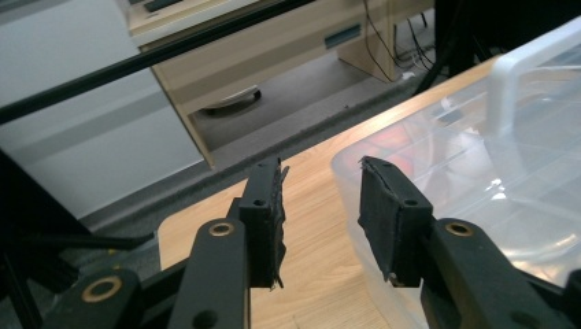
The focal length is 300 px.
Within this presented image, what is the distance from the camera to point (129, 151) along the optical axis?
1.364m

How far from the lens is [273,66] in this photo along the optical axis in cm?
144.5

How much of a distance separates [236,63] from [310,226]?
1.121 metres

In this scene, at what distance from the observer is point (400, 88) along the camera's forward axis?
1.694 meters

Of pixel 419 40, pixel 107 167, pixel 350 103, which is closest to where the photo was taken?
pixel 107 167

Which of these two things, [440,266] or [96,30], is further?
[96,30]

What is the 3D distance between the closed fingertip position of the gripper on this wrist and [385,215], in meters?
0.035

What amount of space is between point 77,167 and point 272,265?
5.082 feet

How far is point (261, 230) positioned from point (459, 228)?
0.048 m

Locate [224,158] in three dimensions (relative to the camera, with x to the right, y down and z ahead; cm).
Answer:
(-36.5, -3.0, 161.9)

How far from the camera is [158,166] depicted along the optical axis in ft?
4.796

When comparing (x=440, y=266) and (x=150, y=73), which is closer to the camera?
(x=440, y=266)

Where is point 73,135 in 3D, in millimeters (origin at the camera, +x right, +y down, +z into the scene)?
(-908, -120, 1230)

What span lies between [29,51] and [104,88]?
0.802 ft

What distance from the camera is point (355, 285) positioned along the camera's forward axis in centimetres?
35.6

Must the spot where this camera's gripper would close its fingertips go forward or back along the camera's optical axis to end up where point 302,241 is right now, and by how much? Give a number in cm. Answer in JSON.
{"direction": "forward", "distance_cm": 30.7}

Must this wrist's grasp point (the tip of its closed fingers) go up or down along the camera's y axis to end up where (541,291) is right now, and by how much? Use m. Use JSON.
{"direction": "down", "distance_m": 0.019}

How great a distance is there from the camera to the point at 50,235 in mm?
1127

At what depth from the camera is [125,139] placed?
4.348 feet

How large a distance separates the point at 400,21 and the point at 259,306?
1679mm

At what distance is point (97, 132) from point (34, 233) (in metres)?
0.450

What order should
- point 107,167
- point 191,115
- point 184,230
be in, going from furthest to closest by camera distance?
point 191,115 > point 107,167 > point 184,230

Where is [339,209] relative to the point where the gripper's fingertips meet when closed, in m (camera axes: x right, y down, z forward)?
(0.062, 0.060, 0.333)

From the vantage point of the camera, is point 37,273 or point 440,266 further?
point 37,273

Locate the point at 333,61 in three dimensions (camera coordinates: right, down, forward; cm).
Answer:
(30.8, -74.5, 215.3)

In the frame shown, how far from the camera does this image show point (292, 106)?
72.31 inches

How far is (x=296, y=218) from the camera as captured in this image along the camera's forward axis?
0.452m
